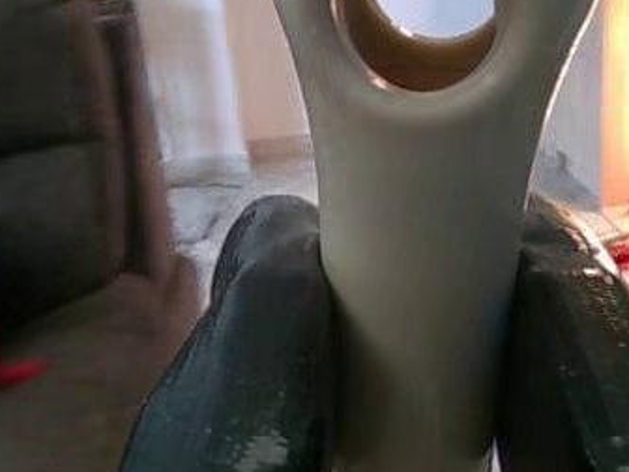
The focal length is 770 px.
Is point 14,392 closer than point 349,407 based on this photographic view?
No

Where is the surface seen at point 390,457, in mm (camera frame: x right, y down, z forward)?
(8, 24, 83)

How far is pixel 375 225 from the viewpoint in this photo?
0.234 feet

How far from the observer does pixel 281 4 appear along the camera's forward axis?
6.6cm

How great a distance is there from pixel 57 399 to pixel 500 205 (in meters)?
0.853

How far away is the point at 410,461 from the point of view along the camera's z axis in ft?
0.278

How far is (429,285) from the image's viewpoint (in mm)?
72

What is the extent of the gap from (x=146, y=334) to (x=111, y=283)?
0.328 feet

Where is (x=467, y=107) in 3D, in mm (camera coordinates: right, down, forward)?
(13, -11, 64)

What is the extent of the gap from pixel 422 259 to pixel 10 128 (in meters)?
0.926

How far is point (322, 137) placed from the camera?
7.3 cm

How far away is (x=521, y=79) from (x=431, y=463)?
45 mm

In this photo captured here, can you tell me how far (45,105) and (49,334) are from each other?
10.51 inches

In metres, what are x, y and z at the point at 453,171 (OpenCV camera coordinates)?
(0.012, -0.006, 0.067)

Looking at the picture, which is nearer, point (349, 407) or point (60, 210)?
point (349, 407)

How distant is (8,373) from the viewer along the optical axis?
861 millimetres

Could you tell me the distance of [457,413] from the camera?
84mm

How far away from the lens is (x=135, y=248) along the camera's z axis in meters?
1.034

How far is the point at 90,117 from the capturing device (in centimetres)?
94.2

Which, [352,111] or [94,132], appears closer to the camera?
[352,111]

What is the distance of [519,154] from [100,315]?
900 millimetres
